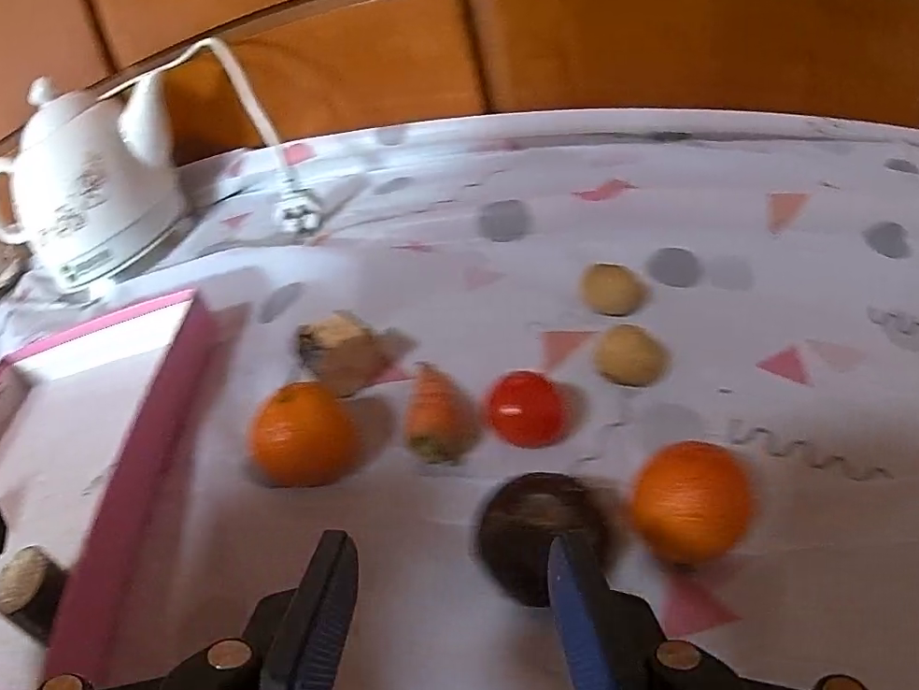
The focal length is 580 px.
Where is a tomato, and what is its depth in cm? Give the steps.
Pixel: (523, 407)
Edge pixels: (486, 409), (565, 409)
Size in pixels = 565 - 486 = 79 px
Actual size ~ 3.0 cm
Distance from the camera = focal length * actual size / size in pixels = 580 * 3.0 / 79 = 22.0 cm
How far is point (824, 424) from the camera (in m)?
0.197
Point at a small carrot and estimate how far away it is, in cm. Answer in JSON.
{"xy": [441, 424], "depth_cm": 21.4}
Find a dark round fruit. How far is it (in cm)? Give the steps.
Pixel: (539, 508)
Edge pixels: (489, 572), (591, 495)
Size in pixels = sqrt((591 - 489)**2 + (572 - 495)**2) = 128 px
Actual size ~ 3.9 cm
Distance from the camera = focal length * actual size / size in pixels = 580 * 3.9 / 128 = 17.7 cm
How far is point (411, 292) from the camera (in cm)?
30.5
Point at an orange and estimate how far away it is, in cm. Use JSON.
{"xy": [695, 499], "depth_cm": 15.5}
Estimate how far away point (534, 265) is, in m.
0.307
